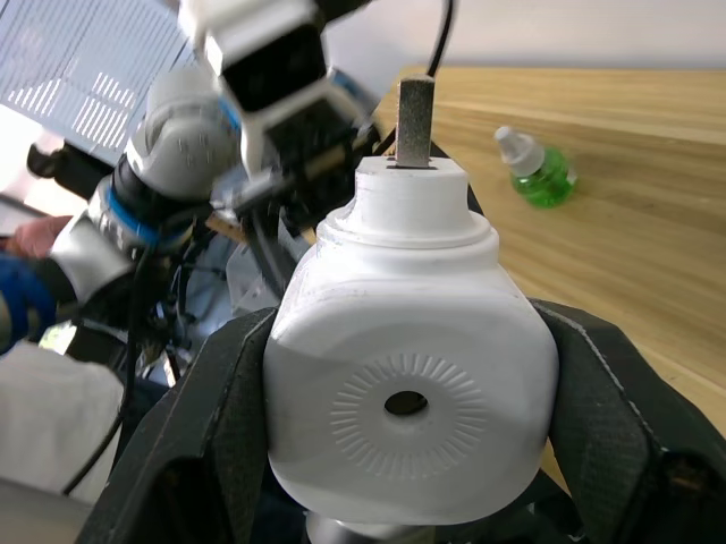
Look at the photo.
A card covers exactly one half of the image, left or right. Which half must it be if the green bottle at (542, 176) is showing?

left

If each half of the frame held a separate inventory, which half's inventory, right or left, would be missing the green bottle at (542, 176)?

left

